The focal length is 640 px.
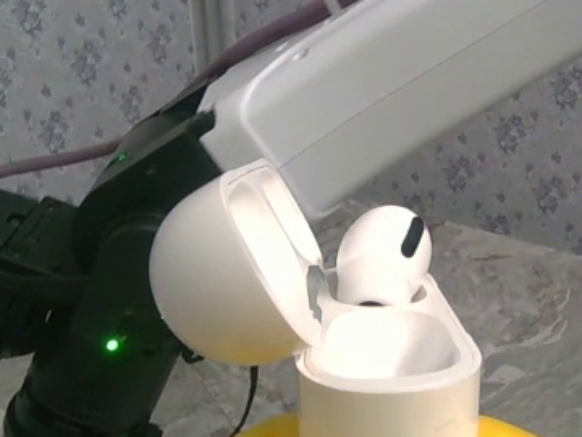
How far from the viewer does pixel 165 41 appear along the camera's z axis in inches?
33.19

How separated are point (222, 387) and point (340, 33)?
0.360m

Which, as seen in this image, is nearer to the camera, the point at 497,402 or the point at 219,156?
the point at 219,156

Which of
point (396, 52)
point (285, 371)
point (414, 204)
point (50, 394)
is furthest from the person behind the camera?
point (414, 204)

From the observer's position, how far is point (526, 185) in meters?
0.739

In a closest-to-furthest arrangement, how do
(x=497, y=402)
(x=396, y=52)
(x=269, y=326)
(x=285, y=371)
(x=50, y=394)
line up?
1. (x=269, y=326)
2. (x=396, y=52)
3. (x=50, y=394)
4. (x=497, y=402)
5. (x=285, y=371)

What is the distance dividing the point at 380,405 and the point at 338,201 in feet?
0.552

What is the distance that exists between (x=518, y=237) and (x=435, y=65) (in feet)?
2.016

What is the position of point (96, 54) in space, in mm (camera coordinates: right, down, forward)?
(-220, -188, 758)

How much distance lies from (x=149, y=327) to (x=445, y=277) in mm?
439

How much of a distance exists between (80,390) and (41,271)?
0.177 ft

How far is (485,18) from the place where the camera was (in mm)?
201

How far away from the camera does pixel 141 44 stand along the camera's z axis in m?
0.810

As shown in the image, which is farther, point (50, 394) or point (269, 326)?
point (50, 394)

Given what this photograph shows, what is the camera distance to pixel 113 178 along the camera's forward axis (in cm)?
22.3

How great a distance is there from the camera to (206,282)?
6.5 cm

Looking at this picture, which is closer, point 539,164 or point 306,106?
point 306,106

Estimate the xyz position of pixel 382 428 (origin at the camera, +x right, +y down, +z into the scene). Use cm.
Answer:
(0.9, 2.1, 6.3)

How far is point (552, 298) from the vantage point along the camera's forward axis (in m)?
0.593

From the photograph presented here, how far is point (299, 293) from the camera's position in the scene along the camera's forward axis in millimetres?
72

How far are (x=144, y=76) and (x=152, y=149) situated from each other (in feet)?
2.104

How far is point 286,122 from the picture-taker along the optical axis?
0.711ft

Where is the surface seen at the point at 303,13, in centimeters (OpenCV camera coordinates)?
(0.5, -7.7, 23.9)
